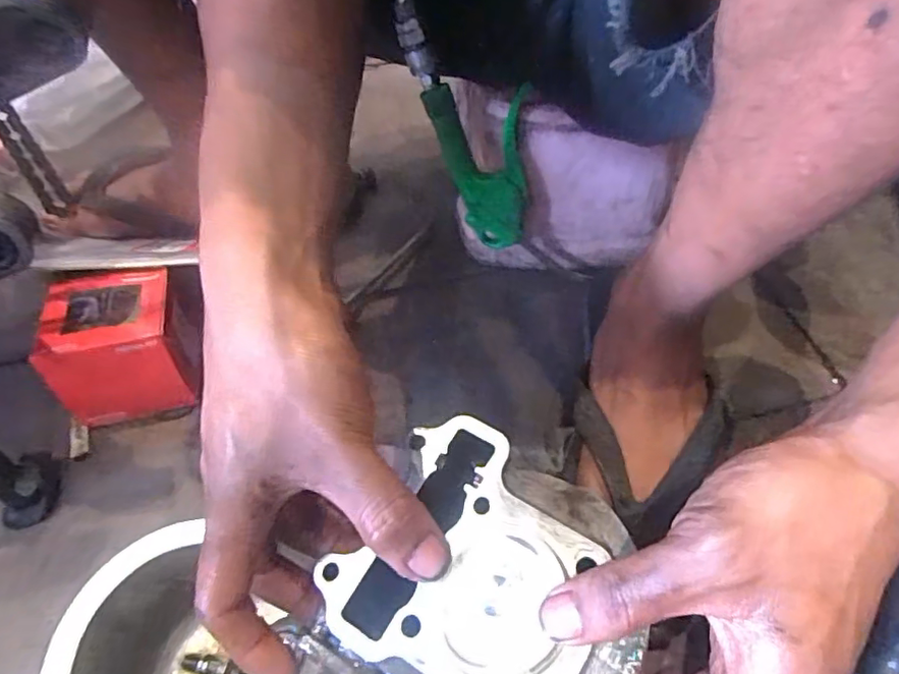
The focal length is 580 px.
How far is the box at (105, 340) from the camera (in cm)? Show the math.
Opposite edges: (29, 357), (199, 357)
True span ~ 12.2 cm
Span in pixels = 199 - 29 = 170 px
Depth = focal length * true span / span in pixels = 580 * 12.2 / 170 = 41.6 cm
